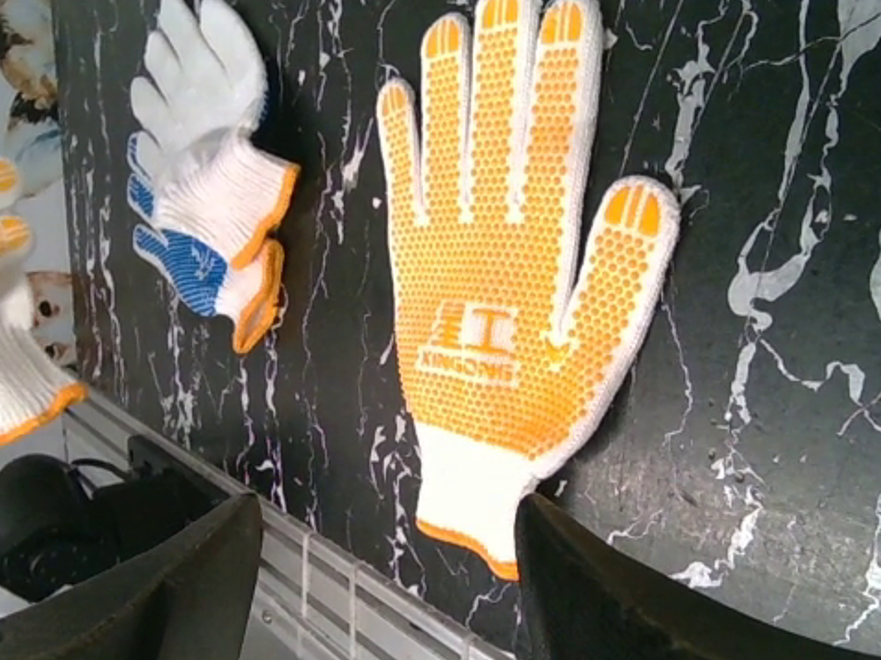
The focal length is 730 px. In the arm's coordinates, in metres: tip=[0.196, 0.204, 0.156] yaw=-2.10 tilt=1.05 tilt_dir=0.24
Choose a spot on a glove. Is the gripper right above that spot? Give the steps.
Glove: pixel (516, 354)
Going straight down, the gripper lands at: (724, 419)
Gap right in the image ≈ -0.084 m
Gap up in the image ≈ 0.015 m
Image right, in the arm's axes = (cos(yaw), sin(yaw)) = (cos(-2.10), sin(-2.10)) = (-0.505, -0.863)
Image up, in the arm's axes = (-sin(yaw), cos(yaw)) = (0.863, -0.505)
Move = gap right · image right + gap up · image up = -0.084 · (-0.505, -0.863) + 0.015 · (0.863, -0.505) = (0.055, 0.065) m
New position = tip + move = (0.196, 0.204) + (0.055, 0.065) = (0.251, 0.269) m
Distance to move = √(0.055² + 0.065²) = 0.085 m
Lined up (within 0.02 m)? 0.085 ≥ 0.02, so no
